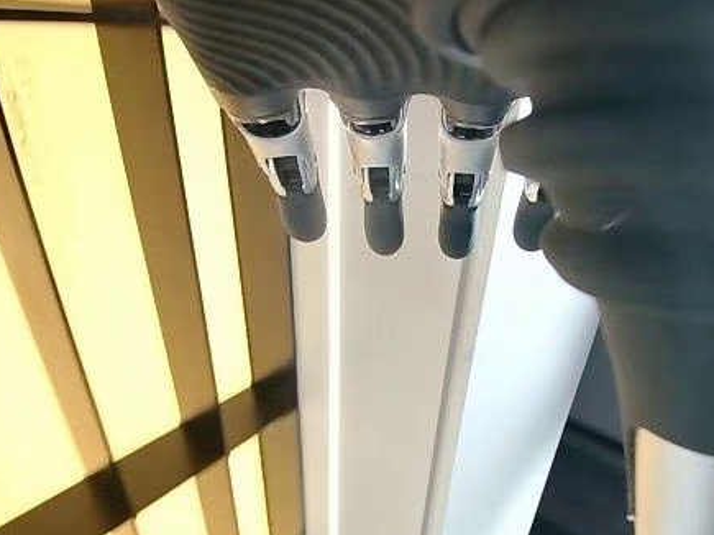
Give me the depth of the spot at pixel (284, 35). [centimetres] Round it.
Approximately 9 centimetres.
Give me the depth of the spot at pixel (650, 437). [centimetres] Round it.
Approximately 9 centimetres.
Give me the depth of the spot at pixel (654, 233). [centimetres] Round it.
Approximately 6 centimetres.
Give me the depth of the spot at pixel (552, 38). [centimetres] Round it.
Approximately 6 centimetres.
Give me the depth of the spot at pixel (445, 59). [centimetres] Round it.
Approximately 9 centimetres.
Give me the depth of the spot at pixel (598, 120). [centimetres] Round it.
Approximately 6 centimetres.
